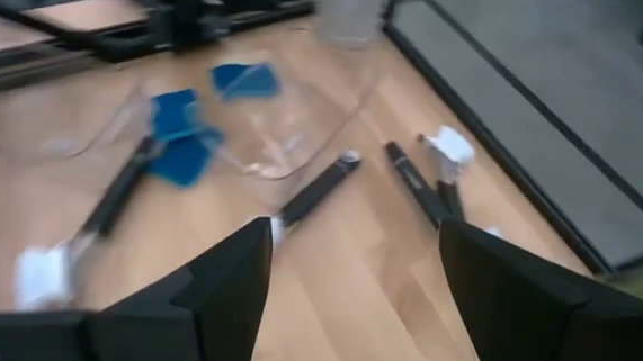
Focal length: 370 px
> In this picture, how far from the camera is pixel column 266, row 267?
3.8 inches.
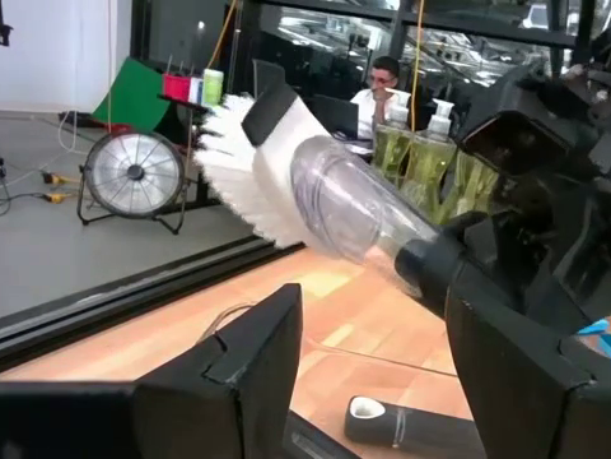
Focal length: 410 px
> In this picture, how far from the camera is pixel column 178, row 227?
117.5 inches.
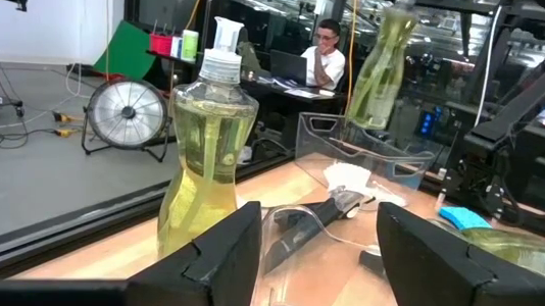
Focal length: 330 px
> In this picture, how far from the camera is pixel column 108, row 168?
92.8 inches.
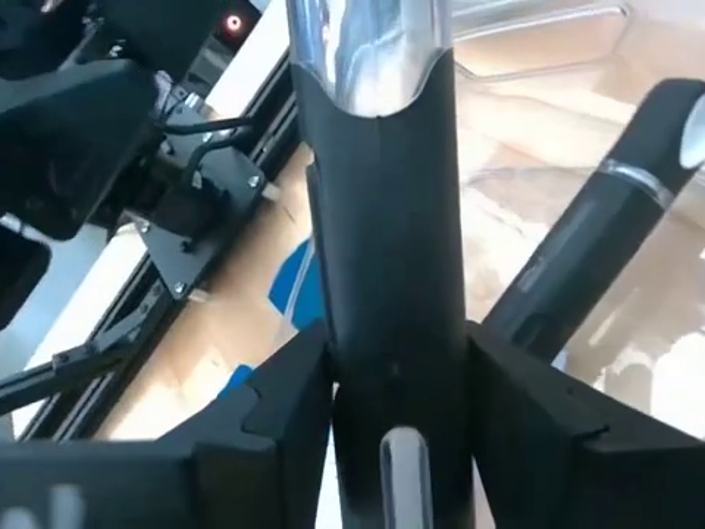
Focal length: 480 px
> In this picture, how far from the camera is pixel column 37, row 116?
5.6 inches.
